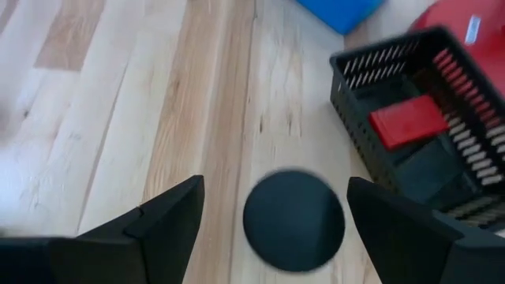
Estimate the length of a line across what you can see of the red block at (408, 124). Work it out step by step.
Real size ≈ 3.6 cm
Edge pixels: (401, 102), (414, 140)
Apparent size = √((414 − 401)² + (140 − 102)²) = 40 px
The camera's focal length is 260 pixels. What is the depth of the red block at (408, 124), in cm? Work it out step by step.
Distance from the camera = focal length × real size ÷ apparent size = 260 × 3.6 ÷ 40 = 23.4 cm
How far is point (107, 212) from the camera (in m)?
0.206
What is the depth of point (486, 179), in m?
0.214
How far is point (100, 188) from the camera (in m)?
0.212
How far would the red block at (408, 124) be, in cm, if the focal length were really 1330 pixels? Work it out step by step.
Distance from the camera = focal length × real size ÷ apparent size = 1330 × 3.6 ÷ 40 = 119.7 cm
